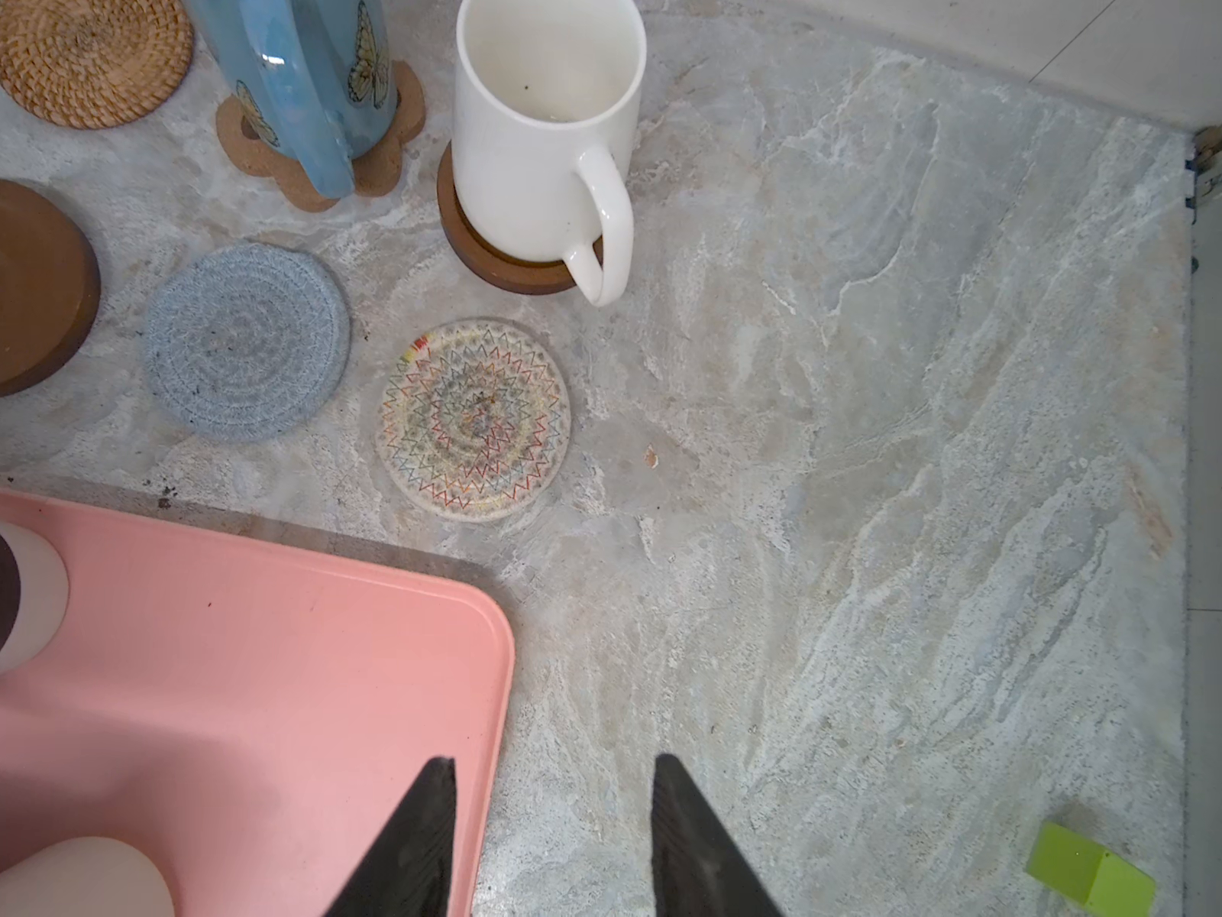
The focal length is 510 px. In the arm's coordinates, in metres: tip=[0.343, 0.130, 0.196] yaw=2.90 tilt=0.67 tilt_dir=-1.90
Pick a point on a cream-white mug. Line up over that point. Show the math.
Cream-white mug: at (532, 159)
Going straight down, the gripper lands at: (512, 673)
Error right in the picture: about 0.004 m
Error up in the picture: about 0.209 m
Picture right, in the arm's axes = (cos(yaw), sin(yaw)) = (cos(2.90), sin(2.90)) = (-0.971, 0.239)
Picture up, in the arm's axes = (-sin(yaw), cos(yaw)) = (-0.239, -0.971)
Move = error right * picture right + error up * picture up = 0.004 * (-0.971, 0.239) + 0.209 * (-0.239, -0.971) = (-0.054, -0.202) m
New position = tip + move = (0.343, 0.130) + (-0.054, -0.202) = (0.289, -0.072) m
Length of the move = sqrt((-0.054)^2 + (-0.202)^2) = 0.209 m
Lined up already (within 0.02 m)? 0.209 >= 0.02, so no
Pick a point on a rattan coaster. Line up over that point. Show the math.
Rattan coaster: at (89, 59)
Going straight down, the gripper lands at: (512, 673)
Error right in the picture: about -0.244 m
Error up in the picture: about 0.317 m
Picture right, in the arm's axes = (cos(yaw), sin(yaw)) = (cos(2.90), sin(2.90)) = (-0.971, 0.239)
Picture up, in the arm's axes = (-sin(yaw), cos(yaw)) = (-0.239, -0.971)
Move = error right * picture right + error up * picture up = -0.244 * (-0.971, 0.239) + 0.317 * (-0.239, -0.971) = (0.161, -0.366) m
New position = tip + move = (0.343, 0.130) + (0.161, -0.366) = (0.504, -0.236) m
Length of the move = sqrt(0.161^2 + (-0.366)^2) = 0.400 m
Lined up already (within 0.02 m)? 0.400 >= 0.02, so no
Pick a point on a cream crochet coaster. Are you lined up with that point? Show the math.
Cream crochet coaster: at (473, 417)
Going straight down, the gripper lands at: (512, 673)
Error right in the picture: about -0.024 m
Error up in the picture: about 0.125 m
Picture right, in the arm's axes = (cos(yaw), sin(yaw)) = (cos(2.90), sin(2.90)) = (-0.971, 0.239)
Picture up, in the arm's axes = (-sin(yaw), cos(yaw)) = (-0.239, -0.971)
Move = error right * picture right + error up * picture up = -0.024 * (-0.971, 0.239) + 0.125 * (-0.239, -0.971) = (-0.007, -0.127) m
New position = tip + move = (0.343, 0.130) + (-0.007, -0.127) = (0.336, 0.003) m
Length of the move = sqrt((-0.007)^2 + (-0.127)^2) = 0.127 m
Lined up (within 0.02 m)? 0.127 >= 0.02, so no
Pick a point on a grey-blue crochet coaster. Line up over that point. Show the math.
Grey-blue crochet coaster: at (248, 341)
Going straight down, the gripper lands at: (512, 673)
Error right in the picture: about -0.145 m
Error up in the picture: about 0.162 m
Picture right, in the arm's axes = (cos(yaw), sin(yaw)) = (cos(2.90), sin(2.90)) = (-0.971, 0.239)
Picture up, in the arm's axes = (-sin(yaw), cos(yaw)) = (-0.239, -0.971)
Move = error right * picture right + error up * picture up = -0.145 * (-0.971, 0.239) + 0.162 * (-0.239, -0.971) = (0.102, -0.192) m
New position = tip + move = (0.343, 0.130) + (0.102, -0.192) = (0.445, -0.062) m
Length of the move = sqrt(0.102^2 + (-0.192)^2) = 0.217 m
Lined up already (within 0.02 m)? 0.217 >= 0.02, so no
